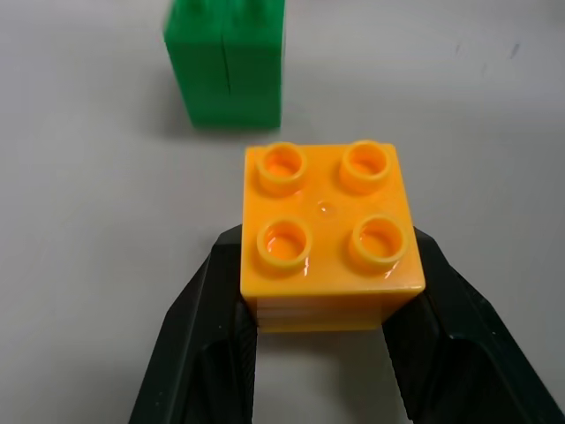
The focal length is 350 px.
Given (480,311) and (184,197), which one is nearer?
(480,311)

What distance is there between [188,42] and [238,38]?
0.014m

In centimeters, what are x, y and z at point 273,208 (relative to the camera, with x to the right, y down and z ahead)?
(-0.2, -0.1, 7.3)

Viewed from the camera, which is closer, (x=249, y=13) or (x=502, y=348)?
(x=502, y=348)

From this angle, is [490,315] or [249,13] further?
[249,13]

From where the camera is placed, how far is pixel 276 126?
121 mm

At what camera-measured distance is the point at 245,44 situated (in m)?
0.092

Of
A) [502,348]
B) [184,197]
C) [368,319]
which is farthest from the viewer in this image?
[184,197]

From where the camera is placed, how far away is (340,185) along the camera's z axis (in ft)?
0.247

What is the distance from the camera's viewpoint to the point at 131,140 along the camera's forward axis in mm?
120

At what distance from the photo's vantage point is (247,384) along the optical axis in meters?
0.072

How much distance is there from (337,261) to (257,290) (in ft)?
0.053

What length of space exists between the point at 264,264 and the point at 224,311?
0.037ft

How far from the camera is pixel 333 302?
0.227 ft

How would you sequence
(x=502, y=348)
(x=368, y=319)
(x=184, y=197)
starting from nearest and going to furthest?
(x=502, y=348), (x=368, y=319), (x=184, y=197)

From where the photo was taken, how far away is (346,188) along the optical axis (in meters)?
0.075

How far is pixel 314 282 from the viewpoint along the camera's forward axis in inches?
2.56

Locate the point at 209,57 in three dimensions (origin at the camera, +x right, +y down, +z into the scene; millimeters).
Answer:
(-20, -43, 96)

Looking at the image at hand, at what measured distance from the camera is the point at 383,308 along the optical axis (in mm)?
74

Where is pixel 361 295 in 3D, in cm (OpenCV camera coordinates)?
(1.5, 1.6, 6.6)

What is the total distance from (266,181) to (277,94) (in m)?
0.047
